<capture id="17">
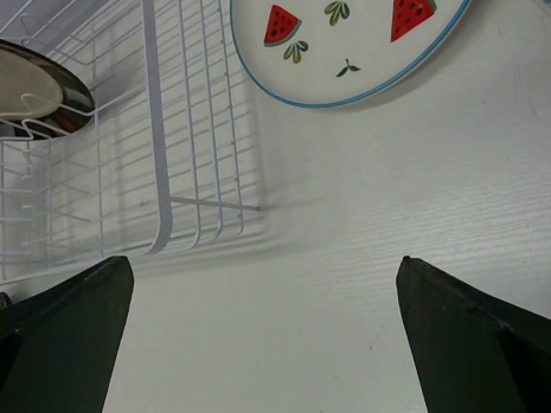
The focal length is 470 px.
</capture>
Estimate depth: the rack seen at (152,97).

roughly 29.7 centimetres

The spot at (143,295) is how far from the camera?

roughly 45.8 centimetres

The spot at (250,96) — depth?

roughly 39.0 centimetres

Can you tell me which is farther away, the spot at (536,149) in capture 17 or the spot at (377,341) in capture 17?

the spot at (377,341) in capture 17

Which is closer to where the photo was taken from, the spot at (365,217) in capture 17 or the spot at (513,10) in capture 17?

the spot at (513,10) in capture 17

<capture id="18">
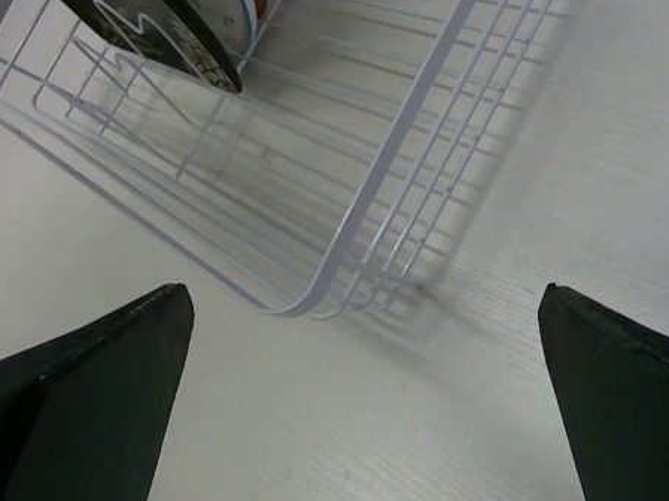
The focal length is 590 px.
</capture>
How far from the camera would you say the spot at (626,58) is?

roughly 28.8 centimetres

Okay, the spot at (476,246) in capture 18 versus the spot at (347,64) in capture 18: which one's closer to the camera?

the spot at (476,246) in capture 18

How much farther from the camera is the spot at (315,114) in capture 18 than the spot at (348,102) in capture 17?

8.1 centimetres

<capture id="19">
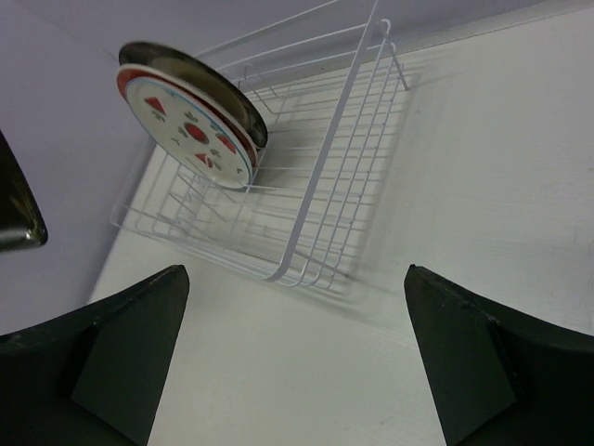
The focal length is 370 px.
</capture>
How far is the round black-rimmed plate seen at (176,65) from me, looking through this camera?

roughly 41.8 centimetres

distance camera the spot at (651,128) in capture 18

roughly 27.3 centimetres

